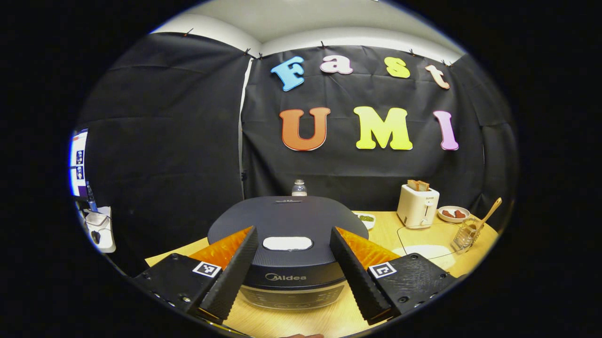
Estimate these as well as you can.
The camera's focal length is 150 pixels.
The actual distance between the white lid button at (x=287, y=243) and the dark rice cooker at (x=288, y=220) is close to 5.6 cm.
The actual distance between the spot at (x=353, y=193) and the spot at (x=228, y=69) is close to 127.3 cm.
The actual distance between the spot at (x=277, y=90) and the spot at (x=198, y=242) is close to 103.1 cm.
